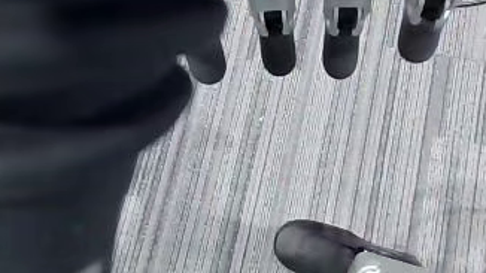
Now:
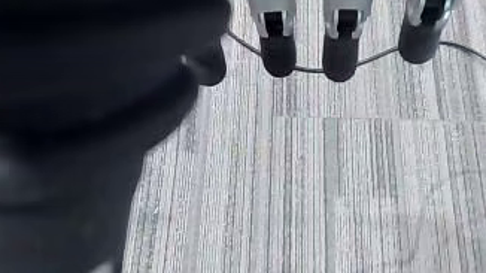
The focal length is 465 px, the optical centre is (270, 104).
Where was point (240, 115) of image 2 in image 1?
hidden
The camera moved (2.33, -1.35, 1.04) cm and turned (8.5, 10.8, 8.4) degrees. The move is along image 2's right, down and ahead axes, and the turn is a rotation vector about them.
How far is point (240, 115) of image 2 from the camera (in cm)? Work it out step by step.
In image 1: hidden, so can't triangulate
Depth by eye ~ 68.9 cm
